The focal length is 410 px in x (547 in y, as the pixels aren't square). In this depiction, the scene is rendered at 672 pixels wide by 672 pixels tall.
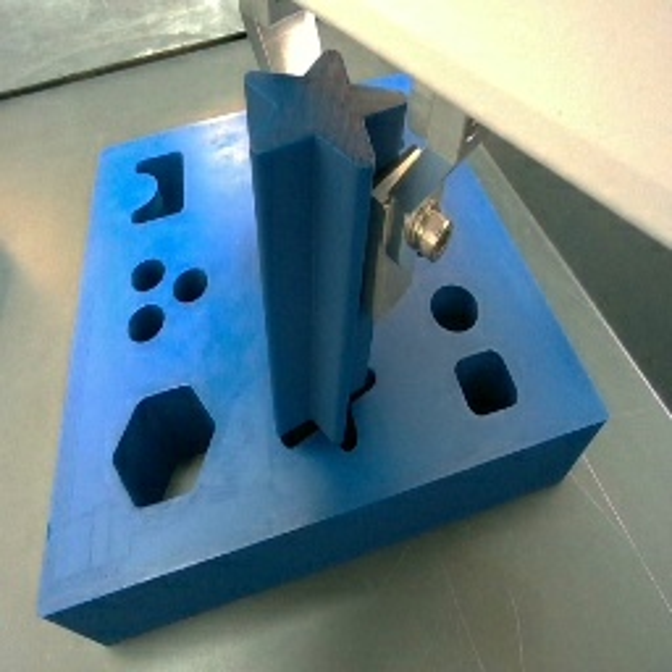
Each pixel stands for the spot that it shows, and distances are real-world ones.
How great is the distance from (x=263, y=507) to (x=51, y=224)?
11.19 inches

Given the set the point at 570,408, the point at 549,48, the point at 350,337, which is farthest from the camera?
the point at 570,408

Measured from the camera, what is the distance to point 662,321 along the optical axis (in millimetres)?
221

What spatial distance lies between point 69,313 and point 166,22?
290 mm

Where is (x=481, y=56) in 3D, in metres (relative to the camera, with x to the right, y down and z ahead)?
(0.026, -0.035, 0.068)

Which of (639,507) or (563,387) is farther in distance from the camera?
(639,507)

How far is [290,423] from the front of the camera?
0.163 metres

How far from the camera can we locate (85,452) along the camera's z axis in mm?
174

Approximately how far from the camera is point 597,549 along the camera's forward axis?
19.0 cm

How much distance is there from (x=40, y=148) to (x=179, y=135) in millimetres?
194

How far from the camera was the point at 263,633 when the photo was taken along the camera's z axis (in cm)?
18.3

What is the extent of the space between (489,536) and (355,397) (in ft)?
0.277

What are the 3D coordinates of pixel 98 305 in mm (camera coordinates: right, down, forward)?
(-120, -12, 212)

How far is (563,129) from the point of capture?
6.3 cm

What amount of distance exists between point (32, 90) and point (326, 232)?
48.0cm

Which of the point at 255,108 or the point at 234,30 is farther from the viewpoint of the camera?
the point at 234,30

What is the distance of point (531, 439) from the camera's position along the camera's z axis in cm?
16.5

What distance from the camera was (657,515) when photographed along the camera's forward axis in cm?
19.5

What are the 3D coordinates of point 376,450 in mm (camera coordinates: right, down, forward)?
(20, 35, 167)

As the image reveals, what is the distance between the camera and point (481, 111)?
7.2cm

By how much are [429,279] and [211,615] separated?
0.159 metres

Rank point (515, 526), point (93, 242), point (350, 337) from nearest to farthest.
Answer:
1. point (350, 337)
2. point (515, 526)
3. point (93, 242)

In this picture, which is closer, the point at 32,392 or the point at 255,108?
the point at 255,108
